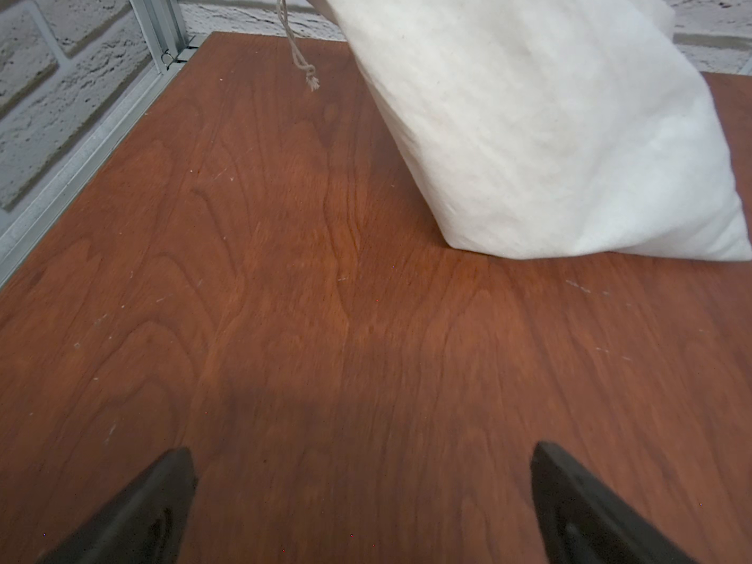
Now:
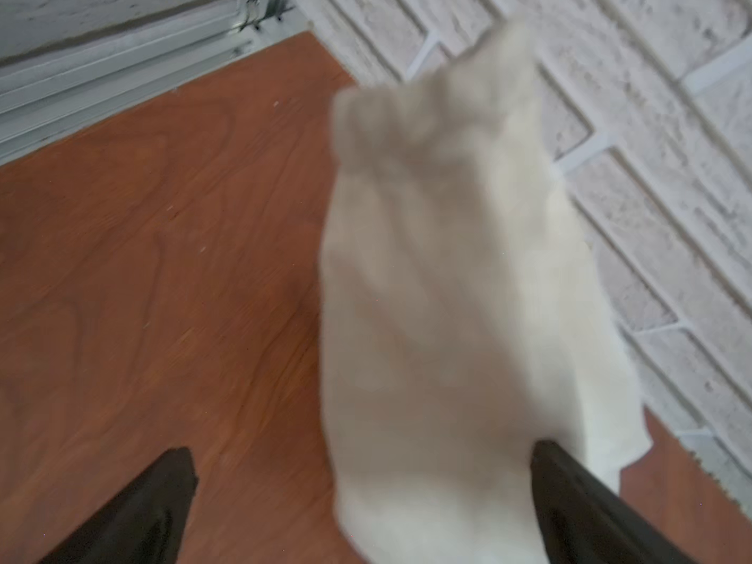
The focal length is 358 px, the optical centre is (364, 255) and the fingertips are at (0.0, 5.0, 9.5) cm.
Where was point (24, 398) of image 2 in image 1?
[170, 318]
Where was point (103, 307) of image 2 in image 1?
[186, 244]
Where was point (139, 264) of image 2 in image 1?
[193, 210]
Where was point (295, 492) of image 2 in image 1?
[416, 269]
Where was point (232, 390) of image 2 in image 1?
[317, 239]
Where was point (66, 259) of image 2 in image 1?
[142, 234]
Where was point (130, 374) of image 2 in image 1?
[234, 268]
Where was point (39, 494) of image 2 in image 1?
[221, 361]
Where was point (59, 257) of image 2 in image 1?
[136, 235]
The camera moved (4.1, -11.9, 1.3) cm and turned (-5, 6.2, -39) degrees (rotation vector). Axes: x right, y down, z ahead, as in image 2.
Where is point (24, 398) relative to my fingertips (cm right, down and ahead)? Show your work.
In image 1: (170, 318)
Lens distortion: small
Without the rotation = (170, 318) rotated by (5, -6.2, 39) degrees = (133, 133)
Parallax in y = 133 - 398 = -265 px
Pixels from centre = 133 - 255 = -122 px
Depth = (focal length * move down - pixels from centre * move ahead) / parallax = (358 * (-11.9) - (-122) * 1.3) / (-265) = (-4260.2 - (-158.6)) / (-265) = -4101.6 / (-265) = 15.5 cm
Right of the camera: about -14.8 cm
Down from the camera: about 5.8 cm
Offset = (right, down, depth) - fingertips = (-14.8, 5.8, 15.5) - (0.0, 5.0, 9.5) = (-14.8, 0.8, 6.0) cm
Between the fingers? no
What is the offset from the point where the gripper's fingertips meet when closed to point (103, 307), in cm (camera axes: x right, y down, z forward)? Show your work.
In image 1: (186, 244)
Lens distortion: small
Without the rotation = (186, 244) rotated by (5, -6.2, 39) degrees = (196, 81)
Parallax in y = 81 - 307 = -226 px
Pixels from centre = 81 - 255 = -174 px
Depth = (focal length * move down - pixels from centre * move ahead) / parallax = (358 * (-11.9) - (-174) * 1.3) / (-226) = (-4260.2 - (-226.2)) / (-226) = -4034 / (-226) = 17.8 cm
Right of the camera: about -13.0 cm
Down from the camera: about 2.4 cm
Offset = (right, down, depth) - fingertips = (-13.0, 2.4, 17.8) - (0.0, 5.0, 9.5) = (-13.0, -2.6, 8.3) cm
Between the fingers? no
